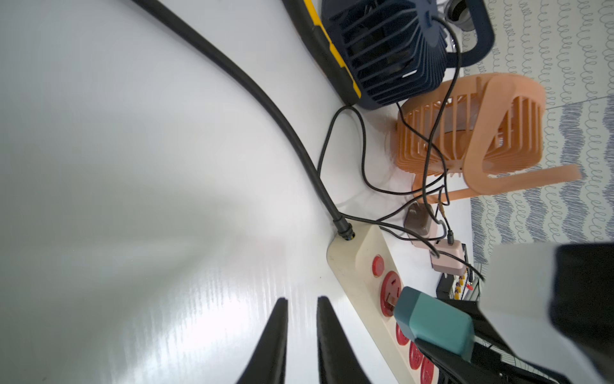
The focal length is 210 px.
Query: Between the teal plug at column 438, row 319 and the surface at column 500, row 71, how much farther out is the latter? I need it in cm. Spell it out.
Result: Thirty-nine centimetres.
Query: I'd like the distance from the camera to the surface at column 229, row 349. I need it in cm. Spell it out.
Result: Twelve centimetres.
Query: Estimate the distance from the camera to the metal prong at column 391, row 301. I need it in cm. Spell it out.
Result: Nineteen centimetres.
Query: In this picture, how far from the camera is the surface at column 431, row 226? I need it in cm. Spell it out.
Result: Twenty-eight centimetres.
